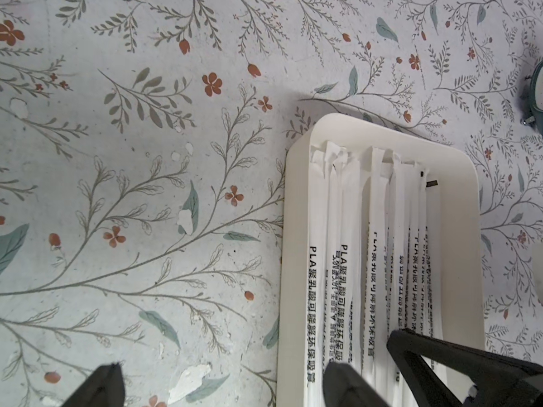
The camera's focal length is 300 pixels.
The gripper's vertical error to the shallow white rectangular storage box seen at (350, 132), expressed in its own frame, is 3.1 cm up.
Seen from the wrist camera, the shallow white rectangular storage box is offset from the fingertips by 8.8 cm right.
The estimated depth of the shallow white rectangular storage box from the camera is 23.3 cm.
